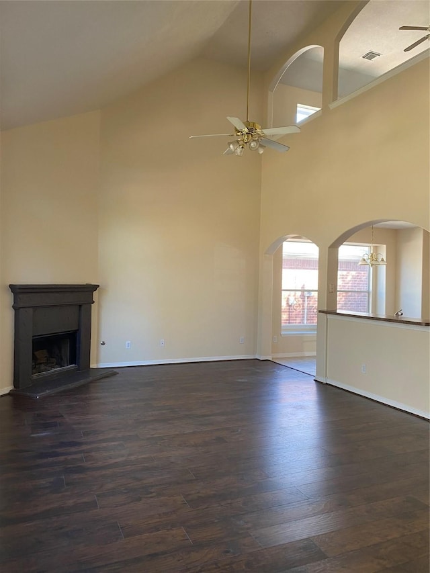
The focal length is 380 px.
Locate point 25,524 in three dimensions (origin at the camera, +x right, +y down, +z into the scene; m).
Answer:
(-1.06, 1.34, 2.13)

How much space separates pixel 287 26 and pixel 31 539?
6.69 metres

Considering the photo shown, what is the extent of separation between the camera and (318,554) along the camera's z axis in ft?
6.40

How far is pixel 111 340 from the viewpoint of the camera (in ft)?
19.7

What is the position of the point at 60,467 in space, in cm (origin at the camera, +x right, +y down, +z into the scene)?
(-114, 133, 281)

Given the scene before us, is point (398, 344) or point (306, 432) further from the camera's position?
point (398, 344)

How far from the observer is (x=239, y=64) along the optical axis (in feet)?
22.2

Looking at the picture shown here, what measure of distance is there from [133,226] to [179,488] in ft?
14.3

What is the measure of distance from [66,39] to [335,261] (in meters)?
4.13

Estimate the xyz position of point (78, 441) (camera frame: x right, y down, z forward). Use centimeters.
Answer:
(-117, 133, 328)

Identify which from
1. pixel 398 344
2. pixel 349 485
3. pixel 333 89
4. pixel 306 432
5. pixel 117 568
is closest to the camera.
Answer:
pixel 117 568

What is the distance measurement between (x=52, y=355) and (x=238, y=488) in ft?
12.7

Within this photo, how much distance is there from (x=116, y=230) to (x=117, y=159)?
43.3 inches

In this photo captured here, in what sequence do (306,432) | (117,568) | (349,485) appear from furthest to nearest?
(306,432)
(349,485)
(117,568)

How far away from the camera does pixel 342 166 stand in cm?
517

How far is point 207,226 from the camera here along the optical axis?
6629mm

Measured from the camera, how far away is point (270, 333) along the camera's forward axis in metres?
7.14

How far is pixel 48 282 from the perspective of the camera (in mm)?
5129

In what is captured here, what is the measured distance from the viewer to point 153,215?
6.22 m

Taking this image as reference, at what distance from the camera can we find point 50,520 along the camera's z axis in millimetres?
2174

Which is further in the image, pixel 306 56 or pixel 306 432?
pixel 306 56

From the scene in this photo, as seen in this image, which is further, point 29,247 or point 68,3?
point 29,247

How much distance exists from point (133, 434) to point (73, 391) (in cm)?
166
